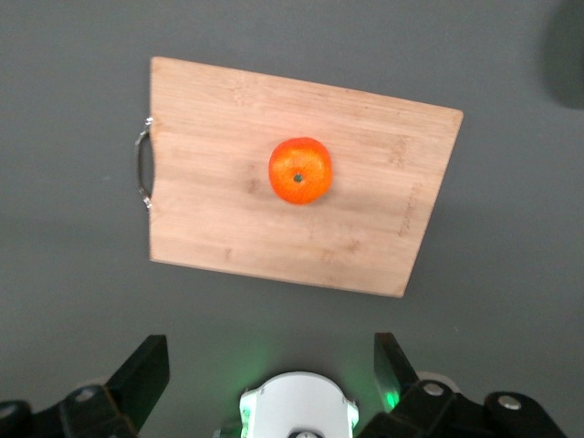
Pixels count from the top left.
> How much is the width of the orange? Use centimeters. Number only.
6.3
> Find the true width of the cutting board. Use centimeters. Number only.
32.5
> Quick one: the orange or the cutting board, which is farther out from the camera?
cutting board
